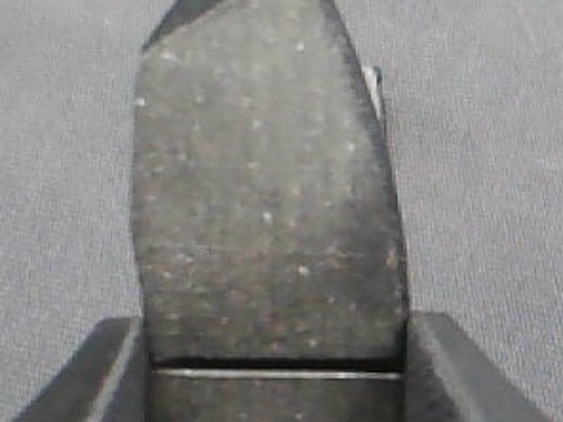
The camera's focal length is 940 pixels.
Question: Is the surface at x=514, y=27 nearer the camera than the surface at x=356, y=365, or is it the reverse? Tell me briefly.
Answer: The surface at x=356, y=365 is the nearer one.

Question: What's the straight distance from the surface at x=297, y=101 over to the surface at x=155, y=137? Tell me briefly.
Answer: Somewhere around 19 millimeters.

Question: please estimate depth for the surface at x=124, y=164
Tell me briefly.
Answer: It's 367 millimeters away.

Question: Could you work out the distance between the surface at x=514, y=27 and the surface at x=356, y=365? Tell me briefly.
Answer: They're about 289 millimeters apart.

